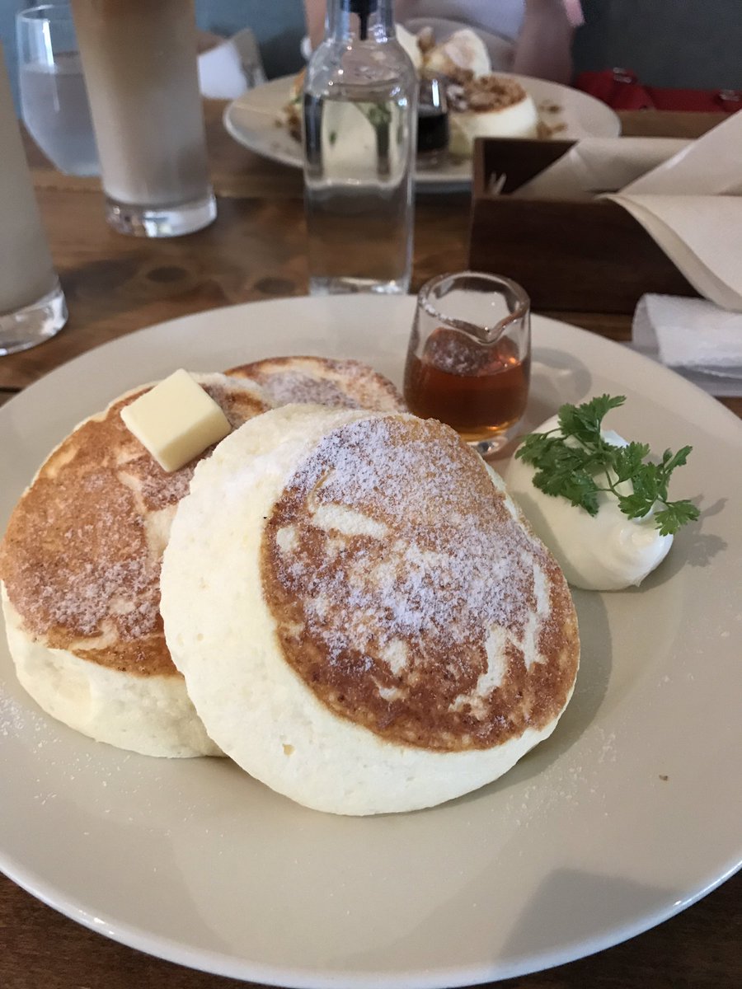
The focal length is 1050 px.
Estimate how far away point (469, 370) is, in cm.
37.8
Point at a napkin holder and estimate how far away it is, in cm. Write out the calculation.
Position in the image: (561, 238)
Edges: (474, 181), (696, 293)
Size in the image = √((696 - 474)² + (293 - 181)²) = 249 px
Physical size ≈ 10.4 cm
Distance = focal length · physical size / size in the image = 1050 · 10.4 / 249 = 43.9 cm
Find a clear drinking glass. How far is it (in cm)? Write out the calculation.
Position in the image: (470, 356)
Edges: (468, 271), (481, 453)
Size in the image = √((481 - 468)² + (453 - 271)²) = 182 px
Physical size ≈ 6.6 cm
Distance = focal length · physical size / size in the image = 1050 · 6.6 / 182 = 38.1 cm
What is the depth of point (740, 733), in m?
0.287
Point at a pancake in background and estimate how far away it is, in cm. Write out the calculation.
Position in the image: (363, 610)
Edges: (208, 459), (518, 758)
Size in the image = √((518 - 208)² + (758 - 459)²) = 431 px
Physical size ≈ 11.7 cm
Distance = focal length · physical size / size in the image = 1050 · 11.7 / 431 = 28.5 cm
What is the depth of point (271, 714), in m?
0.271
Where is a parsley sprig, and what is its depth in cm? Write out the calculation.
Position in the image: (604, 466)
Edges: (531, 434), (697, 511)
Size in the image = √((697 - 531)² + (511 - 434)²) = 183 px
Physical size ≈ 5.9 cm
Distance = focal length · physical size / size in the image = 1050 · 5.9 / 183 = 33.9 cm
